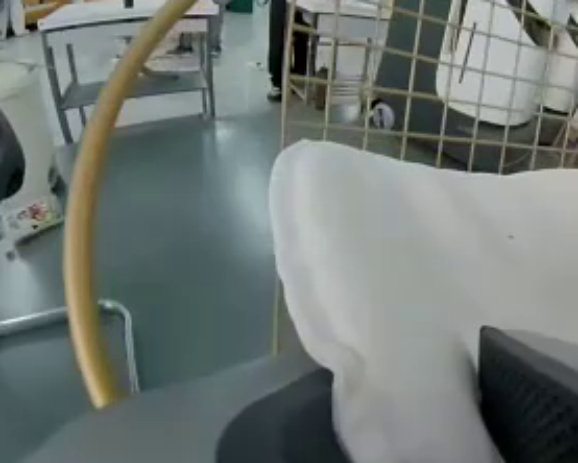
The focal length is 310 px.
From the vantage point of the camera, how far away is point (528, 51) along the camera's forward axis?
2.450 feet

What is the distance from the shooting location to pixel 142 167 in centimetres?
128.0

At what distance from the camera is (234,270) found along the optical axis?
91.3cm

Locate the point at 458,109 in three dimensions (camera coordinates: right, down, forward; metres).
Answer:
(0.614, -0.466, 1.018)

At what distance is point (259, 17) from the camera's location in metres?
3.617

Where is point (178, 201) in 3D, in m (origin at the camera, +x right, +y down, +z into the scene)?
(-0.370, -0.092, 1.130)

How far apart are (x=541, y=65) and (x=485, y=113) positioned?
0.994 feet

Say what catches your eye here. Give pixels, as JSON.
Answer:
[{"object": "cushion", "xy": [537, 265]}]

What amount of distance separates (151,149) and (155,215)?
456mm

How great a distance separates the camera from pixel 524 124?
3.375 ft

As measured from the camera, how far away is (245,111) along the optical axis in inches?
84.90

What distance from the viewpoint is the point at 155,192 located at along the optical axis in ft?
3.822

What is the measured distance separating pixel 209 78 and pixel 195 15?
0.915 feet

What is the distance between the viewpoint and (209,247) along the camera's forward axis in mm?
976
